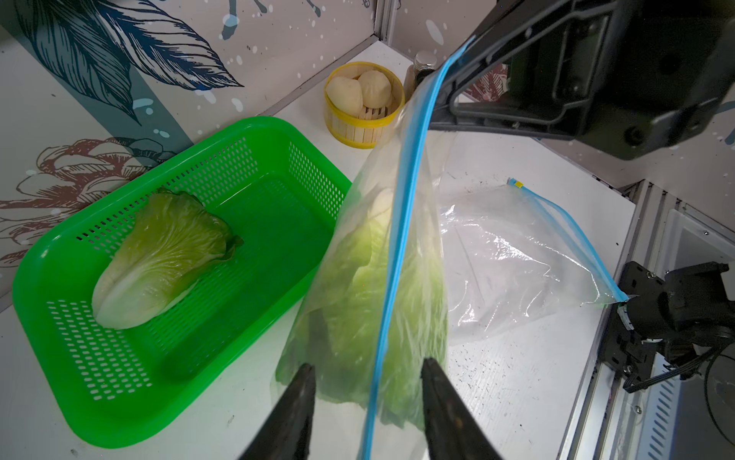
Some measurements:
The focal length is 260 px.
lateral correction for the green basket at pixel 126,379 = left
finger alignment to the blue zip strip at pixel 412,150 (cm) = right by 1.9 and up by 6.6
TCP advance needed to reach the green basket at pixel 126,379 (cm) = 13.2
